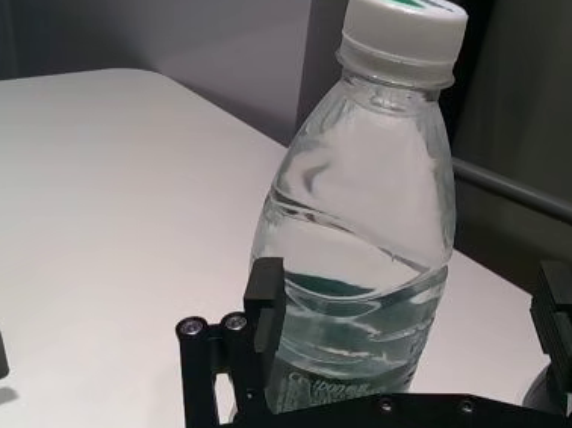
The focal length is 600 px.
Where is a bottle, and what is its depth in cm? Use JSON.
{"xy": [359, 207], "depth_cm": 14.7}
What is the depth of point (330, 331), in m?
0.159
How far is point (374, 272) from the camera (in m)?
0.152
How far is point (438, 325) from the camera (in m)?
0.382
